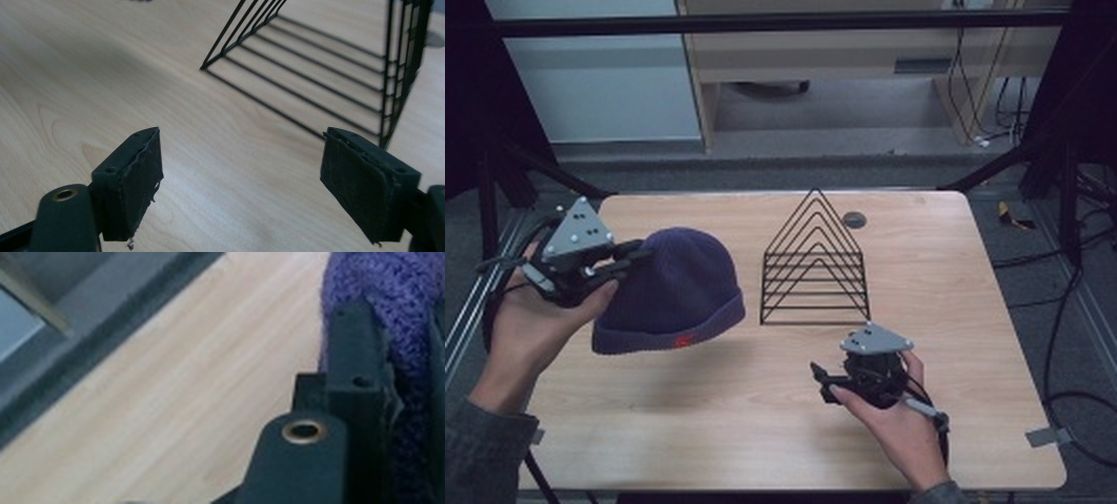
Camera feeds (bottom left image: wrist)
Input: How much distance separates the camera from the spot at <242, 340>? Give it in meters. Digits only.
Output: 0.496
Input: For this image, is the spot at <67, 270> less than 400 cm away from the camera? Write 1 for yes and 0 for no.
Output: 1
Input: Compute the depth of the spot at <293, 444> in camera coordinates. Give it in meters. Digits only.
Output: 0.069
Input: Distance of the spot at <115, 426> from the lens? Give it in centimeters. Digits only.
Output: 51.3
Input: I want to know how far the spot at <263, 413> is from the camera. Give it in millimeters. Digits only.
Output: 447
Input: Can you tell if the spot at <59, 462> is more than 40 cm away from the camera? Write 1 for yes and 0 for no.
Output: 1
